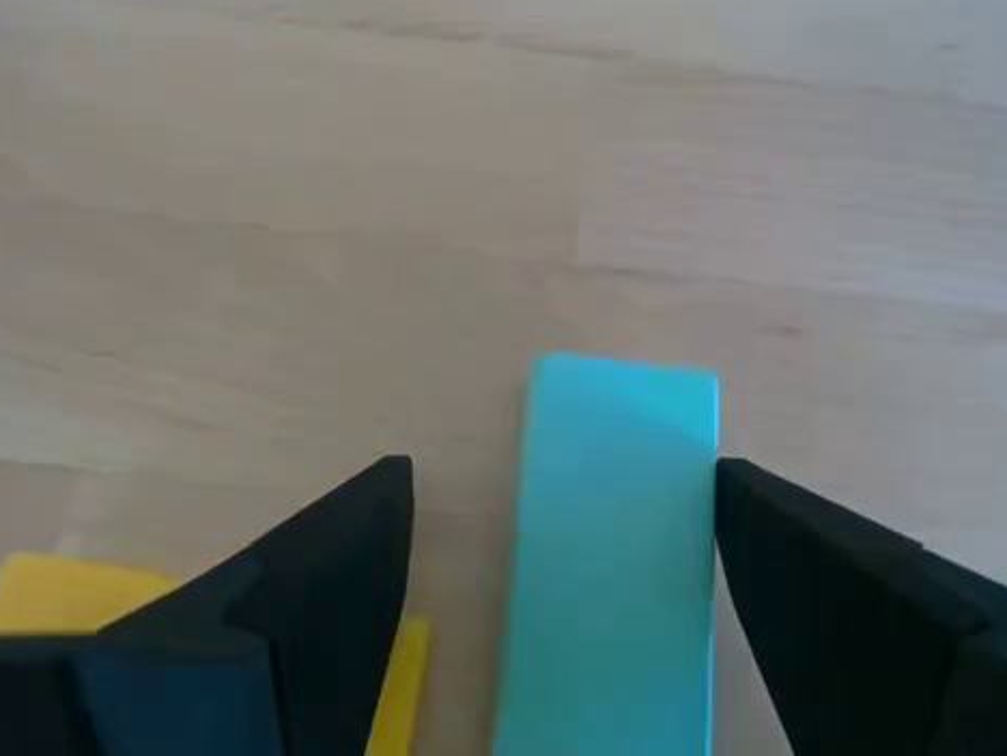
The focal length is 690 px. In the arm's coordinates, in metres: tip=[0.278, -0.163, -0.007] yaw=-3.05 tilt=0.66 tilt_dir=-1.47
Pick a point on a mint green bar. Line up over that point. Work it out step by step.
Mint green bar: at (607, 539)
Going straight down, the gripper lands at: (574, 479)
Gap right in the image ≈ 0.005 m
Gap up in the image ≈ -0.010 m
Image right, in the arm's axes = (cos(yaw), sin(yaw)) = (cos(-3.05), sin(-3.05)) = (-0.996, -0.091)
Image up, in the arm's axes = (-sin(yaw), cos(yaw)) = (0.091, -0.996)
Move = gap right × image right + gap up × image up = 0.005 × (-0.996, -0.091) + (-0.010) × (0.091, -0.996) = (-0.006, 0.010) m
New position = tip + move = (0.278, -0.163) + (-0.006, 0.010) = (0.272, -0.153) m
Distance to move = √((-0.006)² + 0.010²) = 0.012 m
Already lined up (within 0.02 m)? 0.012 < 0.02, so yes
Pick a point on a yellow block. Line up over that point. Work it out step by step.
Yellow block: at (59, 595)
Going straight down, the gripper lands at: (574, 479)
Gap right in the image ≈ -0.077 m
Gap up in the image ≈ -0.019 m
Image right, in the arm's axes = (cos(yaw), sin(yaw)) = (cos(-3.05), sin(-3.05)) = (-0.996, -0.091)
Image up, in the arm's axes = (-sin(yaw), cos(yaw)) = (0.091, -0.996)
Move = gap right × image right + gap up × image up = -0.077 × (-0.996, -0.091) + (-0.019) × (0.091, -0.996) = (0.075, 0.026) m
New position = tip + move = (0.278, -0.163) + (0.075, 0.026) = (0.353, -0.137) m
Distance to move = √(0.075² + 0.026²) = 0.079 m
Already lined up (within 0.02 m)? 0.079 ≥ 0.02, so no
